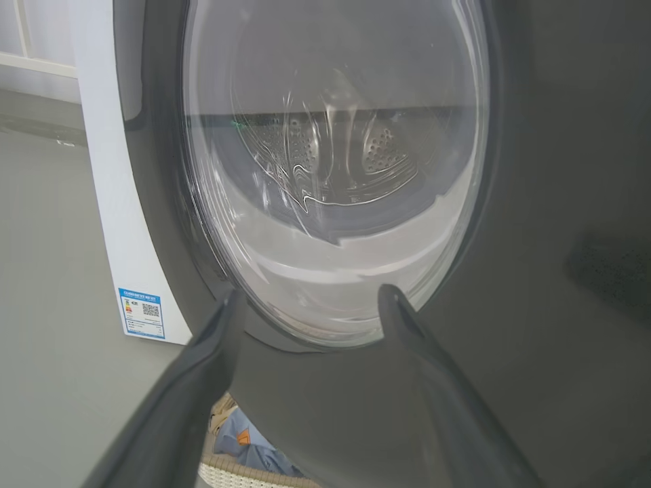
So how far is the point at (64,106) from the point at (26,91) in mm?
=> 129 mm
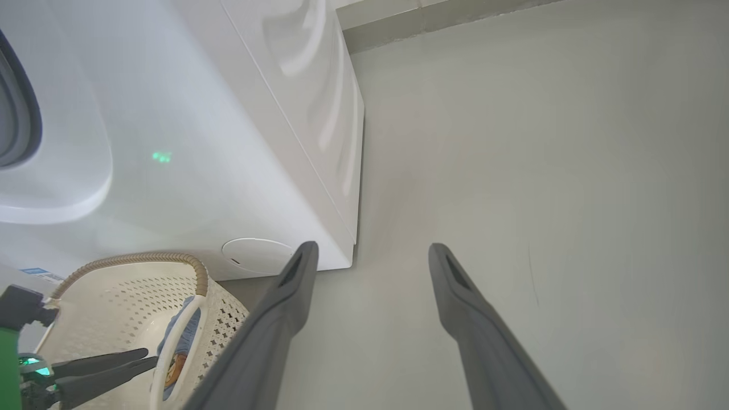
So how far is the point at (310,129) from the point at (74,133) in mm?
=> 207 mm
